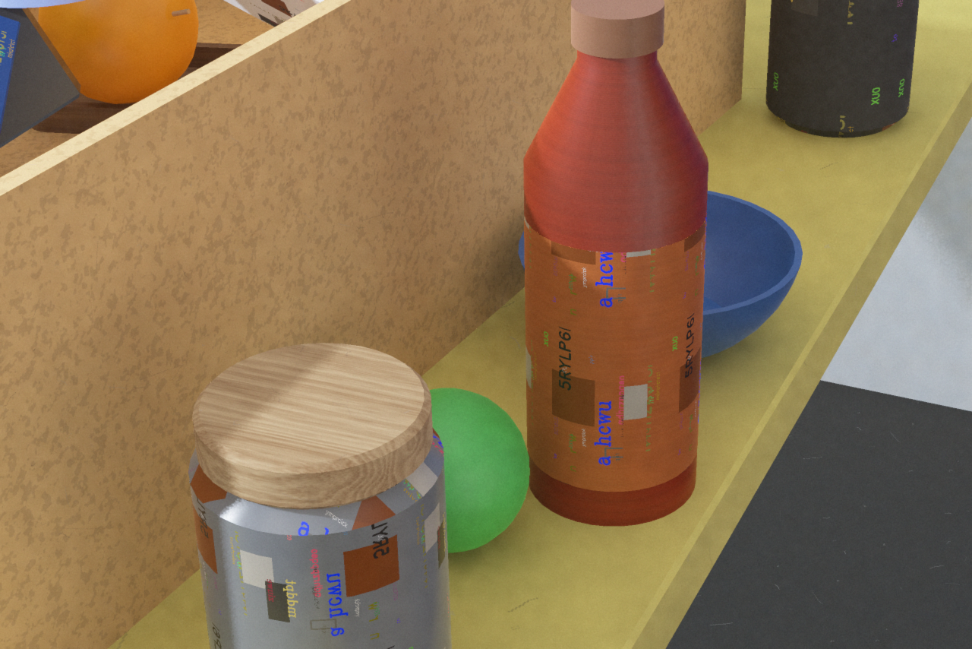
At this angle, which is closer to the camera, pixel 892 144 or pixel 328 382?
pixel 328 382

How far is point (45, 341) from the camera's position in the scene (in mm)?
552

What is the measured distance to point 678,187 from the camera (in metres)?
0.609

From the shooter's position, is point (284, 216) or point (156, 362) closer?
point (156, 362)

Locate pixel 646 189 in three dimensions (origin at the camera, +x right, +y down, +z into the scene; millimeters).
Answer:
(52, -43, 604)

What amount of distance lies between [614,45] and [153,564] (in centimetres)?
22.8

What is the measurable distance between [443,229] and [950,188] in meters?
1.566

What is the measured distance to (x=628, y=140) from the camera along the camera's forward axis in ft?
1.977

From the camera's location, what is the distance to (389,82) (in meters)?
0.685

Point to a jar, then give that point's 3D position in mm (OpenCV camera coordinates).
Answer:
(320, 503), at (-44, 48, 501)

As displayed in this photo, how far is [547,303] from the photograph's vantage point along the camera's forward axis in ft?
2.083

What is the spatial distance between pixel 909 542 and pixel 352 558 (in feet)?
5.508

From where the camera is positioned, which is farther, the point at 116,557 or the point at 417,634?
the point at 116,557

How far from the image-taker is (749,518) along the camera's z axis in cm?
214.5

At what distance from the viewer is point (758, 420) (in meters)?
0.725

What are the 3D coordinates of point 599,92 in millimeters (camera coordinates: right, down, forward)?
(36, -74, 603)

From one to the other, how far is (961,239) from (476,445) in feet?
5.594

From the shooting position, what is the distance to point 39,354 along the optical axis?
551mm
